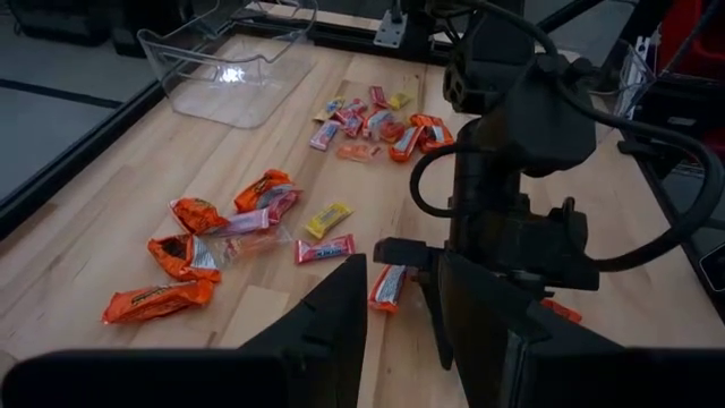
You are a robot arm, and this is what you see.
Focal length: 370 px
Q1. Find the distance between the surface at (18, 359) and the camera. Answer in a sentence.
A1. In this image, the depth of the surface at (18, 359) is roughly 0.288 meters.

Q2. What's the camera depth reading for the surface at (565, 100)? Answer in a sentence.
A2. The depth at the surface at (565, 100) is 0.231 meters.

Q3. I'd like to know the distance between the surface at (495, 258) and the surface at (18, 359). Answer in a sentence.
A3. The vector from the surface at (495, 258) to the surface at (18, 359) has a length of 0.376 meters.

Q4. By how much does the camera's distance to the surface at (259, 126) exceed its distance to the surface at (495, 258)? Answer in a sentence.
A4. The surface at (259, 126) is more remote from the camera than the surface at (495, 258) by 0.269 meters.

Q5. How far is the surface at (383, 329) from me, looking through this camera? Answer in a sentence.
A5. Seen from the camera, the surface at (383, 329) lies at a depth of 0.332 meters.

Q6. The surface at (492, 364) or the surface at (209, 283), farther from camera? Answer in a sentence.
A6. Checking the surface at (492, 364) against the surface at (209, 283), the farther from the camera turns out to be the surface at (209, 283).

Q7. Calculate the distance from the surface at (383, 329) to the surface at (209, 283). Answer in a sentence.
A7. The actual distance between the surface at (383, 329) and the surface at (209, 283) is close to 0.167 meters.

